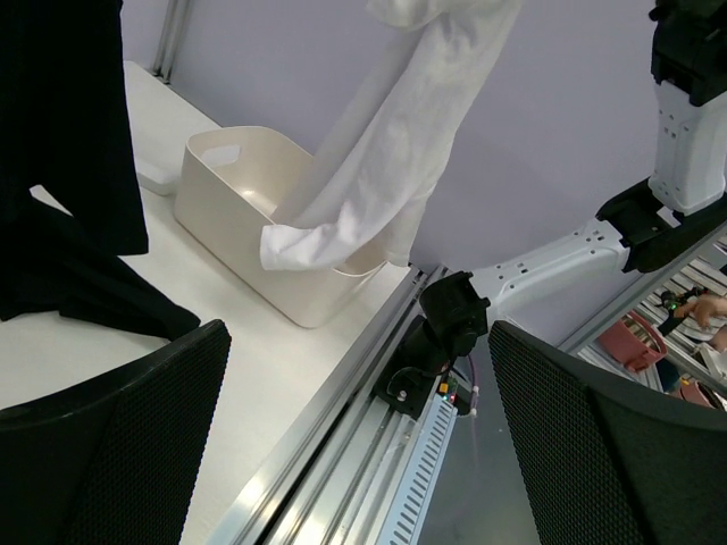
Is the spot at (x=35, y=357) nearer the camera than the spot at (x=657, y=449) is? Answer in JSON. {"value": false}
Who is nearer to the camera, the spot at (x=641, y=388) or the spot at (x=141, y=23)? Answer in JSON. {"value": "spot at (x=641, y=388)"}
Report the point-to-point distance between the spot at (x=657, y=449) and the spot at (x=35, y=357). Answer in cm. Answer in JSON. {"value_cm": 47.4}
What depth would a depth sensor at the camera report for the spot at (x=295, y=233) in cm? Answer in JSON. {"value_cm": 50.3}
